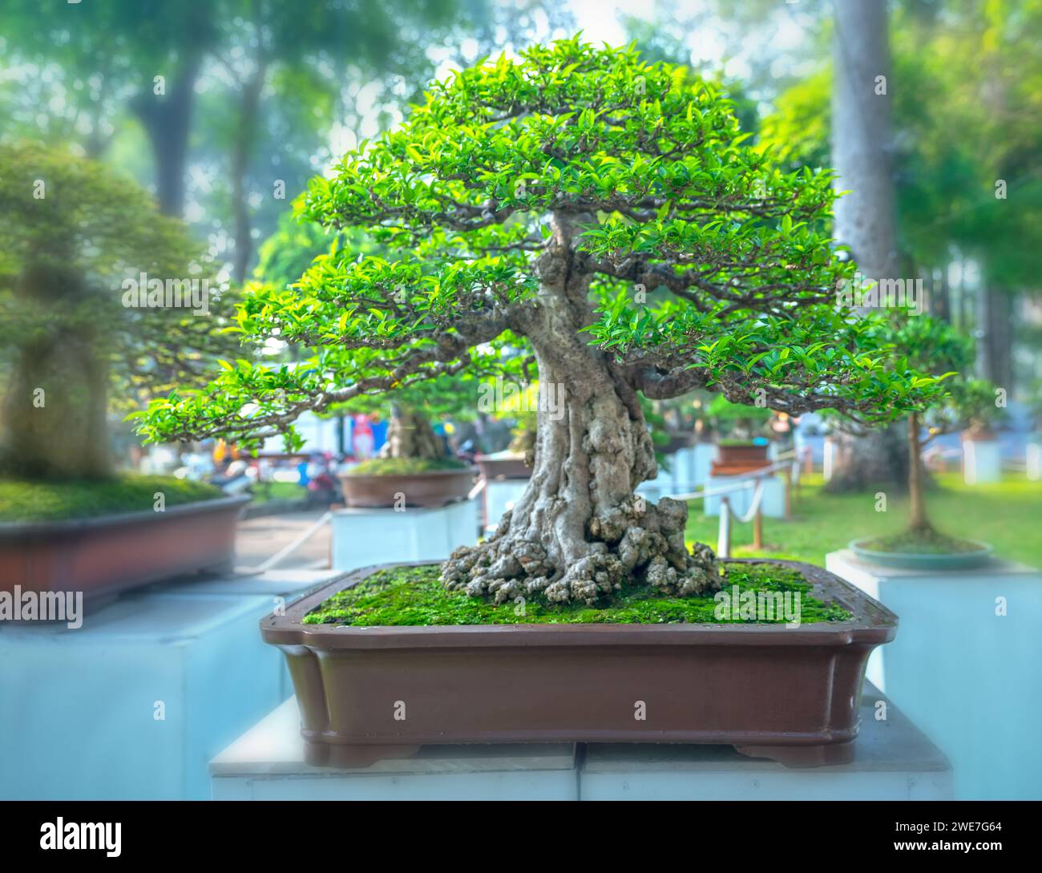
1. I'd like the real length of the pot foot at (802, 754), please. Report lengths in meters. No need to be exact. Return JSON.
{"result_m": 0.13}
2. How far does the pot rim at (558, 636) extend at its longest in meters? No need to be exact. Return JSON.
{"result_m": 0.68}
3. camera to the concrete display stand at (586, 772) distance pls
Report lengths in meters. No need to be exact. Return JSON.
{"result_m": 1.05}
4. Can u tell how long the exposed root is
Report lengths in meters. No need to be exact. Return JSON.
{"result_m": 0.34}
